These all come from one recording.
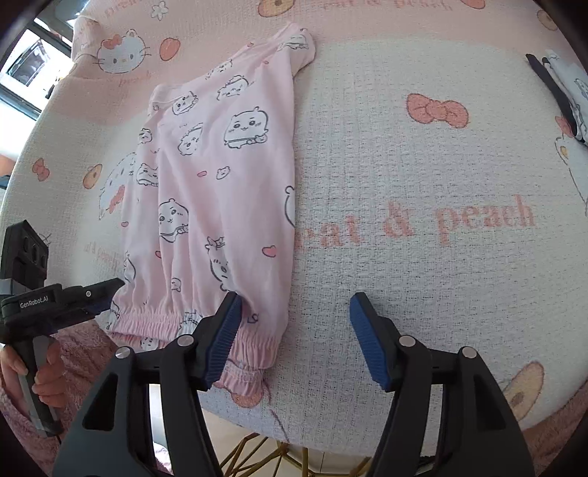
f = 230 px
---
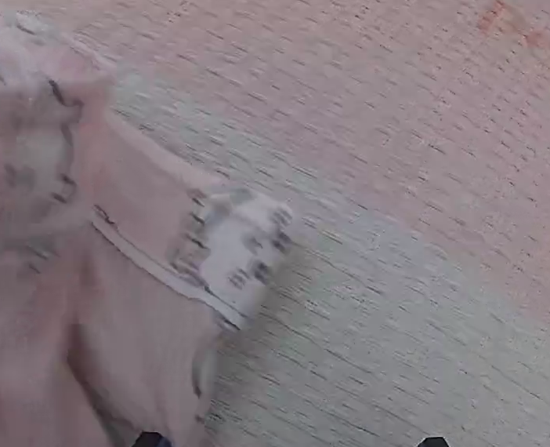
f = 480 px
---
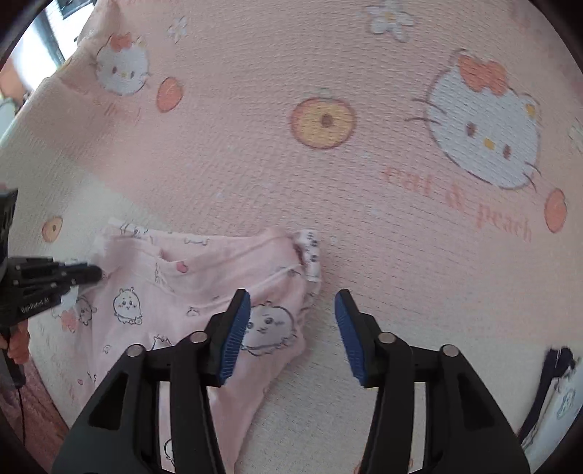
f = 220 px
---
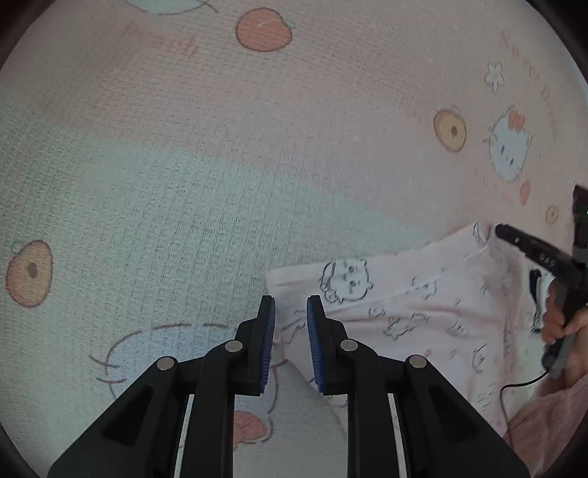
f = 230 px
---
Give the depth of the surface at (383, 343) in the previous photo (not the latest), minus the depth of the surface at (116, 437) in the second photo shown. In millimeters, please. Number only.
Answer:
-53
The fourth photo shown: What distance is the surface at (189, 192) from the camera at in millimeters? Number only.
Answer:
138
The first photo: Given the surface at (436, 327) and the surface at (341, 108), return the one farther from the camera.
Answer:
surface at (341, 108)
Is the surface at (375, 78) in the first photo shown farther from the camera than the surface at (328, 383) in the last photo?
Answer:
Yes.
